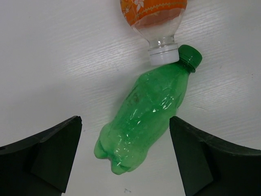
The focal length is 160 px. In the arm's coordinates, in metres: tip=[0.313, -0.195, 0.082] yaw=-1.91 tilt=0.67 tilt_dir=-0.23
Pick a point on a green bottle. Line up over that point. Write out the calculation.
Green bottle: at (143, 118)
Going straight down, the gripper lands at: (127, 112)
Offset right in the image ~ 0.016 m
Offset up in the image ~ -0.006 m
Image right, in the arm's axes = (cos(yaw), sin(yaw)) = (cos(-1.91), sin(-1.91)) = (-0.333, -0.943)
Image up, in the arm's axes = (-sin(yaw), cos(yaw)) = (0.943, -0.333)
Move = offset right * image right + offset up * image up = 0.016 * (-0.333, -0.943) + (-0.006) * (0.943, -0.333) = (-0.011, -0.013) m
New position = tip + move = (0.313, -0.195) + (-0.011, -0.013) = (0.302, -0.208) m
Length of the move = sqrt((-0.011)**2 + (-0.013)**2) = 0.017 m
Lined up already (within 0.02 m)? 0.017 < 0.02, so yes
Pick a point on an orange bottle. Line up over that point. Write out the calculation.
Orange bottle: at (153, 12)
Going straight down, the gripper lands at: (127, 112)
Offset right in the image ~ 0.024 m
Offset up in the image ~ 0.092 m
Image right, in the arm's axes = (cos(yaw), sin(yaw)) = (cos(-1.91), sin(-1.91)) = (-0.333, -0.943)
Image up, in the arm's axes = (-sin(yaw), cos(yaw)) = (0.943, -0.333)
Move = offset right * image right + offset up * image up = 0.024 * (-0.333, -0.943) + 0.092 * (0.943, -0.333) = (0.079, -0.053) m
New position = tip + move = (0.313, -0.195) + (0.079, -0.053) = (0.392, -0.248) m
Length of the move = sqrt(0.079**2 + (-0.053)**2) = 0.095 m
Lined up already (within 0.02 m)? 0.095 >= 0.02, so no
